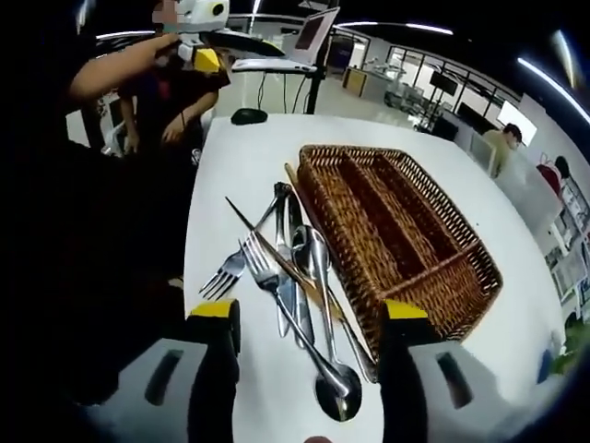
Operator: From this vantage point, how far off is point (324, 294)?
Robot: Roughly 7.8 inches.
Operator: Figure out whether point (286, 127) or point (383, 259) is nearer the camera.
Robot: Point (383, 259) is the nearer one.
Operator: the camera and point (376, 262) less than 4.3 inches apart?
Robot: no
Operator: Say the depth of point (264, 180).
Robot: It's 12.5 inches away.
Operator: Straight-line distance, point (324, 294) to point (264, 180)?
Robot: Estimated: 8.2 inches.
Operator: How far into the scene is point (458, 114), counting from the camera?
Robot: Approximately 117.6 inches.
